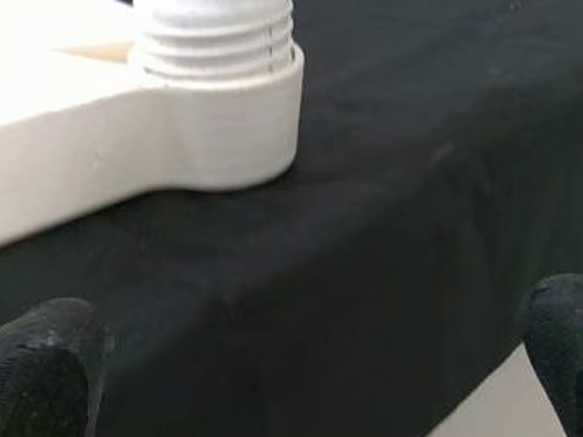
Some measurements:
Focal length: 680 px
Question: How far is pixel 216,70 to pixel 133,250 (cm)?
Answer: 7.1 centimeters

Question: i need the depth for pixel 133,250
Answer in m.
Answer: 0.229 meters

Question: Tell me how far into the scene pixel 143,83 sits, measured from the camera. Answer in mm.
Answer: 245 millimeters

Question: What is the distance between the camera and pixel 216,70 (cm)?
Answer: 24.5 centimeters

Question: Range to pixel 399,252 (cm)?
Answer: 26.1 centimeters

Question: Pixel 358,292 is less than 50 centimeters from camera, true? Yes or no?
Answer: yes

